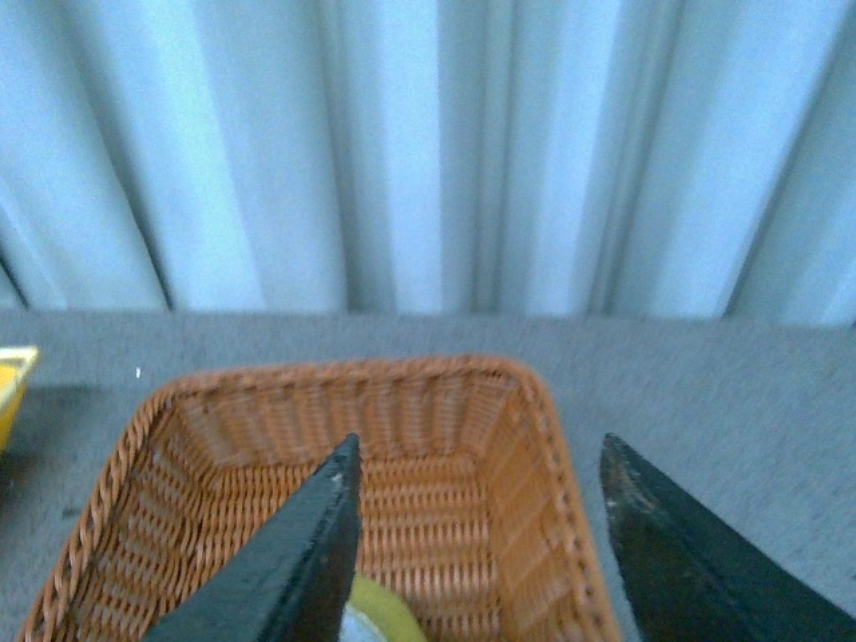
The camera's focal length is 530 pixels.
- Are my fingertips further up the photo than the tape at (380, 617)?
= Yes.
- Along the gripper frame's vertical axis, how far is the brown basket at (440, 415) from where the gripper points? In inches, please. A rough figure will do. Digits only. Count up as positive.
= -6
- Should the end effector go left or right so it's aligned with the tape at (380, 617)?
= left
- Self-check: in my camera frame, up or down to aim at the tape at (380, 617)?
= down
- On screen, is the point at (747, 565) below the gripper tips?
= Yes.
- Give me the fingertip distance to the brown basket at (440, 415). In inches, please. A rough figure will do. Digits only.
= 10
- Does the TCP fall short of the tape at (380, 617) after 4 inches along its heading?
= No.
